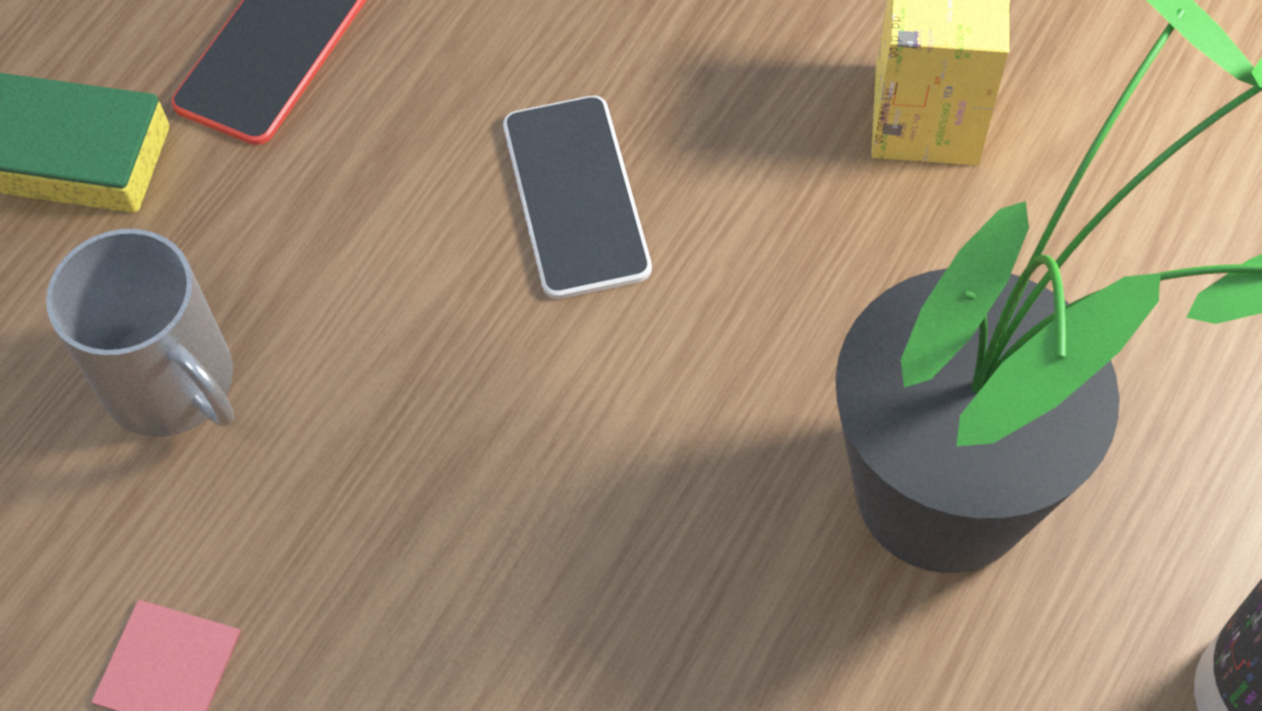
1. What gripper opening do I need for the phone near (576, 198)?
69 millimetres.
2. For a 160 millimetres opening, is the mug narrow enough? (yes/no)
Yes.
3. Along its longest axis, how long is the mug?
129 millimetres.
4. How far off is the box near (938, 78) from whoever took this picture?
1083 millimetres.
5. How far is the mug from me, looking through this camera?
1093 millimetres.
